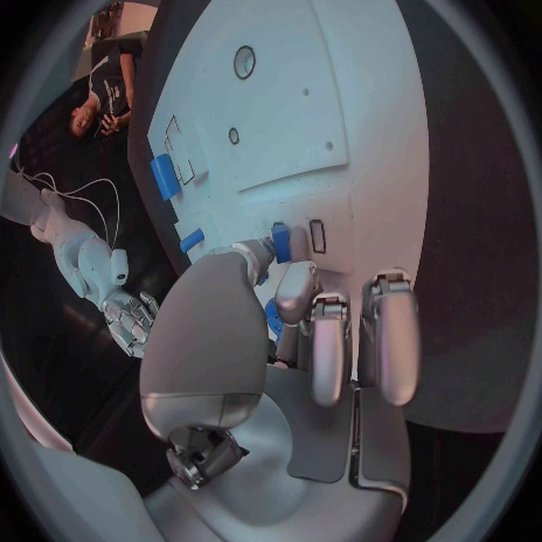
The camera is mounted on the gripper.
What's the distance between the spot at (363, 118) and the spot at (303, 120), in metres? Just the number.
0.038
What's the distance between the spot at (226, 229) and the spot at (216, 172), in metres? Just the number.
0.063
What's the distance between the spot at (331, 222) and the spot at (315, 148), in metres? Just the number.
0.043
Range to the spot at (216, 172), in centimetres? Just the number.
16.1
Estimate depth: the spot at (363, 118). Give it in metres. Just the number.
0.068
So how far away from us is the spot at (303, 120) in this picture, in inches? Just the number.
3.3
